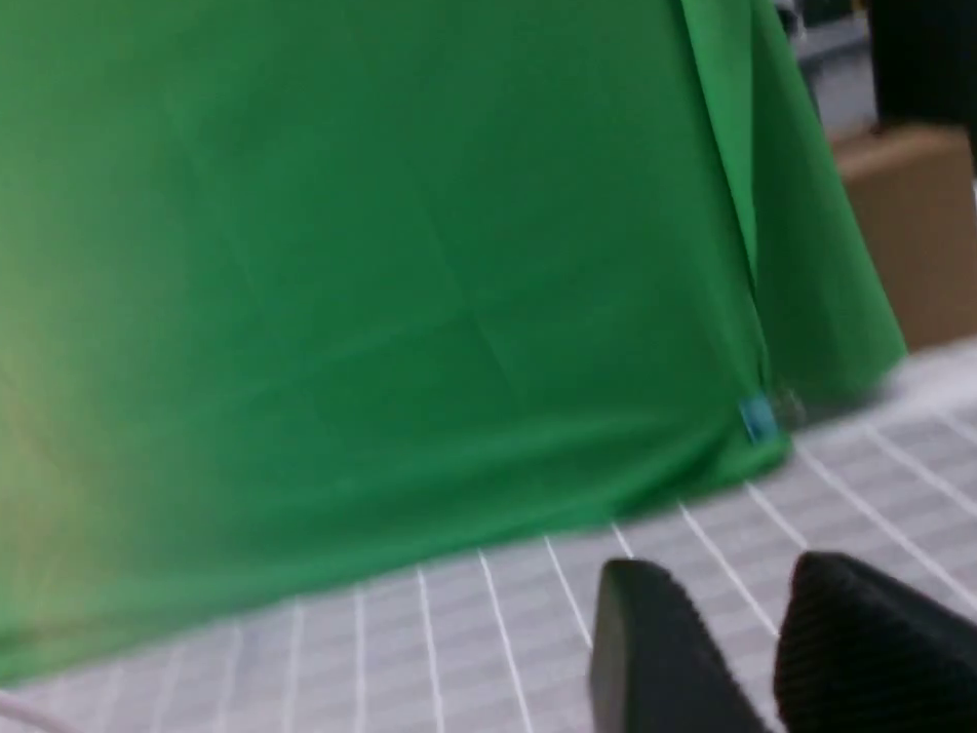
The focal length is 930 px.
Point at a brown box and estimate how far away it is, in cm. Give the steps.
Position in the image: (917, 230)
Edges: (895, 125), (957, 340)
Apparent size = sqrt((957 - 895)^2 + (340 - 125)^2) = 224 px
Actual size: about 17.2 cm
Distance from the camera = focal length * actual size / apparent size = 930 * 17.2 / 224 = 71.4 cm
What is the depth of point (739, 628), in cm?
52.0
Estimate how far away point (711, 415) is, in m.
0.661
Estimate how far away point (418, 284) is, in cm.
62.3
